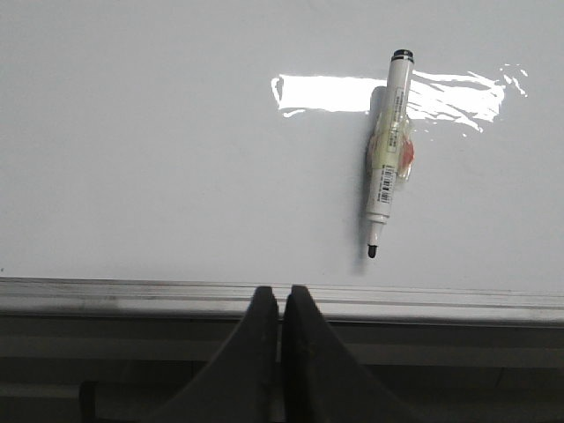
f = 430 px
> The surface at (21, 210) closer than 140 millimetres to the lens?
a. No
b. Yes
a. No
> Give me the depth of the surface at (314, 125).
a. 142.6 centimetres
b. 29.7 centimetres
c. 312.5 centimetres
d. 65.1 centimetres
b. 29.7 centimetres
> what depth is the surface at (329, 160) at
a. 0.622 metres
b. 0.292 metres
b. 0.292 metres
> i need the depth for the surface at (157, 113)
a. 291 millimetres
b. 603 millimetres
a. 291 millimetres
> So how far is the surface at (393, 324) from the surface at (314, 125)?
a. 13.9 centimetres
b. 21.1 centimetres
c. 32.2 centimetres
a. 13.9 centimetres
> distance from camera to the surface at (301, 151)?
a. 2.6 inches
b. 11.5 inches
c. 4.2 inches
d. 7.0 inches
b. 11.5 inches
